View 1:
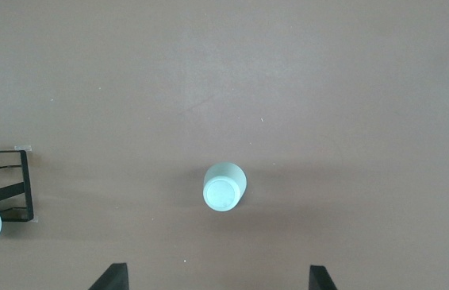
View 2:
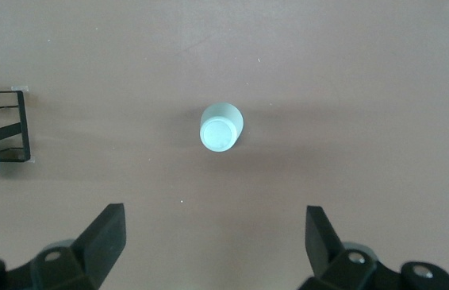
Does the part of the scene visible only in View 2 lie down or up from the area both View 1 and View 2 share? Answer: down
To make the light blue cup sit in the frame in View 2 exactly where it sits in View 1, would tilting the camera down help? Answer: no
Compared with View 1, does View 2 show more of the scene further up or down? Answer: down
